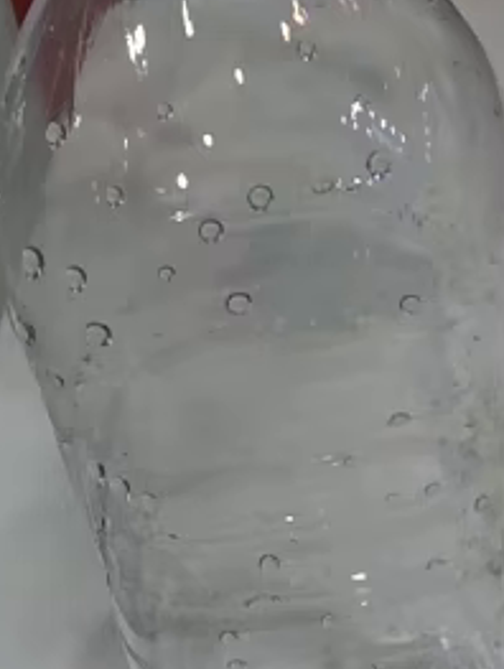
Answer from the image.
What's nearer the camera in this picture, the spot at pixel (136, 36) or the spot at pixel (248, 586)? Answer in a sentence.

Of the spot at pixel (136, 36) and the spot at pixel (248, 586), the shallower in depth is the spot at pixel (136, 36).

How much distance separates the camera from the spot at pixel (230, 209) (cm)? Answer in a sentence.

From the lens, the spot at pixel (230, 209) is about 9.3 centimetres away.

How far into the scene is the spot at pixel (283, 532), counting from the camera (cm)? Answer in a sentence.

Along the camera's viewing axis, the spot at pixel (283, 532) is 11.2 centimetres out.

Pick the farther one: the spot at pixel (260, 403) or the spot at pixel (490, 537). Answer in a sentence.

Between the spot at pixel (260, 403) and the spot at pixel (490, 537), the one lying at greater depth is the spot at pixel (490, 537).

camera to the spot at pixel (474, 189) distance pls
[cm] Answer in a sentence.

The camera is separated from the spot at pixel (474, 189) by 10.0 centimetres.

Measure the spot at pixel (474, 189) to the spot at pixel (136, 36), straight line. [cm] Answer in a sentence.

In the real scene, the spot at pixel (474, 189) and the spot at pixel (136, 36) are separated by 3.6 centimetres, point to point.

